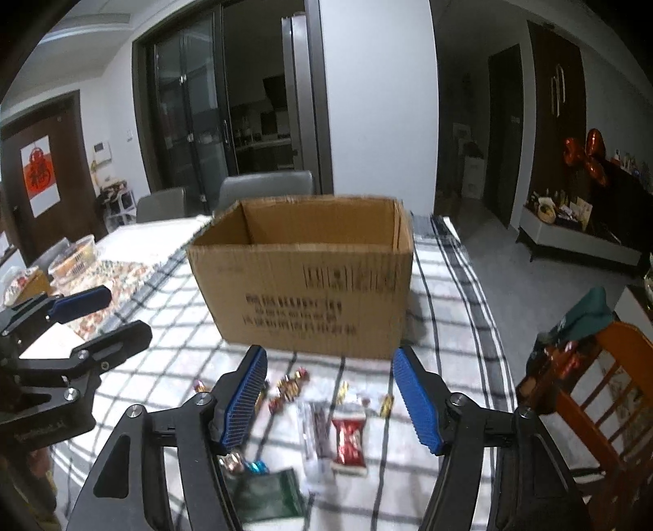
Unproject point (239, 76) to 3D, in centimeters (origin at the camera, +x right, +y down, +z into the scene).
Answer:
(-133.8, -301.8, 261.4)

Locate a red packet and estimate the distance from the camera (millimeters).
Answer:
(349, 447), 192 millimeters

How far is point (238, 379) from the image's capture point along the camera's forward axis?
0.279ft

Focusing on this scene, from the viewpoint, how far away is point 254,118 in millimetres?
3132

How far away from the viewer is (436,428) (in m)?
0.063

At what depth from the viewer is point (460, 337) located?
30.3cm

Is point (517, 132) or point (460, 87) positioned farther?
point (460, 87)

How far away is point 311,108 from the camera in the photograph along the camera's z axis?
1.222m

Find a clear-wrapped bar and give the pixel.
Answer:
(315, 441)

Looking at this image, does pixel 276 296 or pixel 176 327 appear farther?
pixel 176 327

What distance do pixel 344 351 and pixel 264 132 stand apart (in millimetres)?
3944

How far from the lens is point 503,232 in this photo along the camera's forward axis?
2.137 meters

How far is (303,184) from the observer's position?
0.731 metres

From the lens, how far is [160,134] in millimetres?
1431

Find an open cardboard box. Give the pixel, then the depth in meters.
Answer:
(306, 282), 0.230 meters

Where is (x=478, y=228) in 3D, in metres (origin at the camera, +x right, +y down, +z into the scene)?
(1.512, -0.541, 2.224)

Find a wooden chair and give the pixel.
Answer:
(600, 392)

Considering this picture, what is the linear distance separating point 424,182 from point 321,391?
1328 millimetres

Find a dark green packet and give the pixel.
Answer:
(265, 494)

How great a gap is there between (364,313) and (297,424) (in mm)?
135

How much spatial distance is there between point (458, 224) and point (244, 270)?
2553mm
